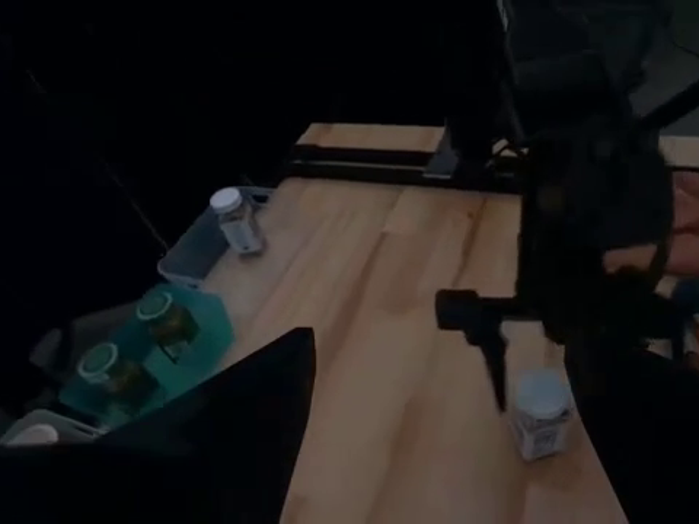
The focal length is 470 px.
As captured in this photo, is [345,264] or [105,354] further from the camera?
[345,264]

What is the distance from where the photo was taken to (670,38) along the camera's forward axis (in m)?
2.41

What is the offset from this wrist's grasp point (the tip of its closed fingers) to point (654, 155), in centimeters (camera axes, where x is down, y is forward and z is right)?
(-7.9, 13.4, 14.5)

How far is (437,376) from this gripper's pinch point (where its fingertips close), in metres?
0.46

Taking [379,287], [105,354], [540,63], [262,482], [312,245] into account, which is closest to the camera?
[262,482]

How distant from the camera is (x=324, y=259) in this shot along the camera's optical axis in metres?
0.73

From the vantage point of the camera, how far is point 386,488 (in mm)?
473

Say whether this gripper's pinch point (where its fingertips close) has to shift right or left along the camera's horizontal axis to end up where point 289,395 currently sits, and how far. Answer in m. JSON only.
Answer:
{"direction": "left", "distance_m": 0.033}

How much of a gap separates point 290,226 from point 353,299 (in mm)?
212

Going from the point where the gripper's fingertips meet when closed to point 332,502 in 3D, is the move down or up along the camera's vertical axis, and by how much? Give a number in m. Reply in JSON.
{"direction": "down", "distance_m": 0.224}

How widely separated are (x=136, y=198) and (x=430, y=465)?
5.228 feet

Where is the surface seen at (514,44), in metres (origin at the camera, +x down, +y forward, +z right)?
(-0.150, 0.315, 0.114)

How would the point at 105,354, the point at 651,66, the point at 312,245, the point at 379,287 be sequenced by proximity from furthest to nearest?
1. the point at 651,66
2. the point at 312,245
3. the point at 379,287
4. the point at 105,354

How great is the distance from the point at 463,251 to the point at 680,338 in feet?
1.22

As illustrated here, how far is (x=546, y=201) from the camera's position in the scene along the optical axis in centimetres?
29.2

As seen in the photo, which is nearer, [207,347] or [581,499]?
[581,499]

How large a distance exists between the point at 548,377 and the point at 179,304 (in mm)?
440

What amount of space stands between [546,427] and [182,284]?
0.54 meters

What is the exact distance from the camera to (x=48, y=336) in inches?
81.32

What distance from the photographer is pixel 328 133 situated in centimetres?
99.9

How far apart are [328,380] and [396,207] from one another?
0.32m

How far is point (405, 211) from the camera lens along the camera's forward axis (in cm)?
76.4

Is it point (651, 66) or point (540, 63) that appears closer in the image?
point (540, 63)

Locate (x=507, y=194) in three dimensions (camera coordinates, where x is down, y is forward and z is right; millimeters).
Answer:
(-108, 731, 252)

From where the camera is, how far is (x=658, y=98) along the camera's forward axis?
211.1 centimetres

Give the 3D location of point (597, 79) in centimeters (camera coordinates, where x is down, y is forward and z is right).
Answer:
(-12.2, 29.7, 16.5)

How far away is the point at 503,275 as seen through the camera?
0.62 metres
